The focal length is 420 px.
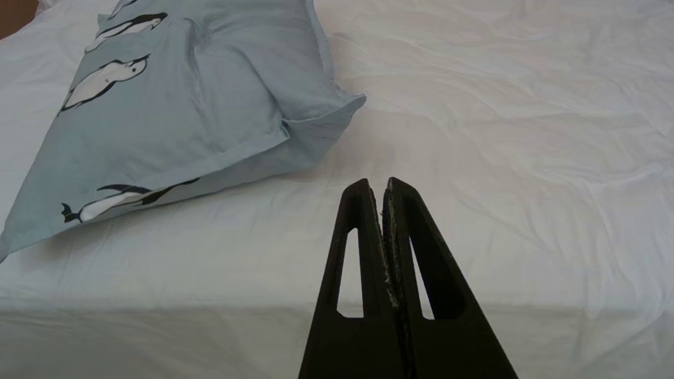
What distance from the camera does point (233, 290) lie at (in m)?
0.417

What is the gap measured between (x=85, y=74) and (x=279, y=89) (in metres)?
0.245

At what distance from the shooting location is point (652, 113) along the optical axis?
613mm

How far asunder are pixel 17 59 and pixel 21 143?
0.964 ft

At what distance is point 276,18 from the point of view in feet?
1.698

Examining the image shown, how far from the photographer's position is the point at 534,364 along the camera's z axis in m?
0.445

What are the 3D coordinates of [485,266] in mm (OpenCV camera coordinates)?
(150, 79, 422)

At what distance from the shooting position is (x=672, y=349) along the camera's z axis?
0.431 m

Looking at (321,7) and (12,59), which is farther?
(321,7)

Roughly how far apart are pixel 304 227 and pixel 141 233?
0.175 meters

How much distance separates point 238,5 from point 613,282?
51.5 cm

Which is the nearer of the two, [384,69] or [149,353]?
[149,353]

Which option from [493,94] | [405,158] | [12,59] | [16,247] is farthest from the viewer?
[12,59]

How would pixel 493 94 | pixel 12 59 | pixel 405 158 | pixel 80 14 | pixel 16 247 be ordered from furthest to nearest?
pixel 80 14, pixel 12 59, pixel 493 94, pixel 405 158, pixel 16 247

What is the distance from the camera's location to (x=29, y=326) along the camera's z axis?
1.471 ft

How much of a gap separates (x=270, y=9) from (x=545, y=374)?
0.538 m

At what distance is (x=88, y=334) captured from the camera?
444 millimetres

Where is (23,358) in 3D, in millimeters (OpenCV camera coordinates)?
(-354, 191, 476)

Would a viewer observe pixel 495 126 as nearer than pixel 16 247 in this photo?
No

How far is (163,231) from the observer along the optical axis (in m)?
0.457

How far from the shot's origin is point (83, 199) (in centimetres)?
40.4

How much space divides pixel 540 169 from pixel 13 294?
0.606 m

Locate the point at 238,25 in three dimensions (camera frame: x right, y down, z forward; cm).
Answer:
(-10.9, -18.1, 47.8)
